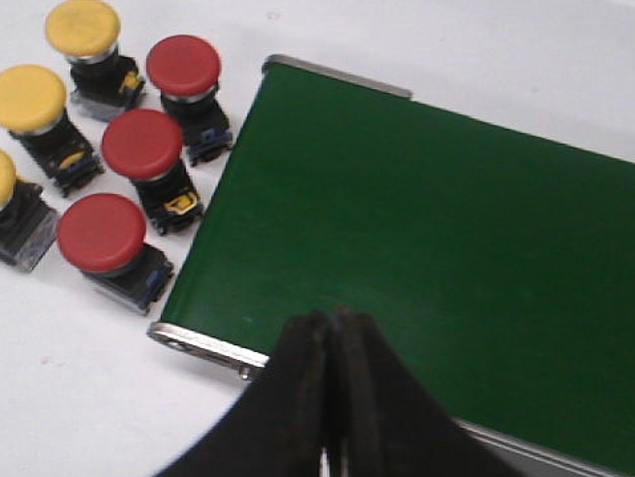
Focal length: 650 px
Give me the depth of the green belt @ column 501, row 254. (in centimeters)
Maybe 30.4 centimeters.
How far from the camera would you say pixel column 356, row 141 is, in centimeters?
Pixel column 356, row 141 sits about 32.4 centimeters away.
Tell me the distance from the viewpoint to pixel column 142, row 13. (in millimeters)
About 437 millimeters.
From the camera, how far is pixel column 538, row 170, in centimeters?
Approximately 32.2 centimeters.
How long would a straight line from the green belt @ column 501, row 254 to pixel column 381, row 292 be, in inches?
Roughly 2.4 inches in a straight line.
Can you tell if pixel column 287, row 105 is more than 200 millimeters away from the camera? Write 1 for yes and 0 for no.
1
